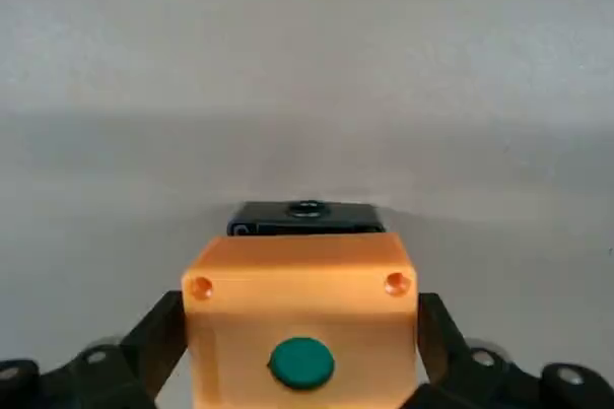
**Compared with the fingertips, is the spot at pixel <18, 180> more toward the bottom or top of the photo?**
top

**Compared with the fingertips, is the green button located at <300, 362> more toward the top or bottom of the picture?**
bottom

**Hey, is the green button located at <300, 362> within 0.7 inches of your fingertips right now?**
no

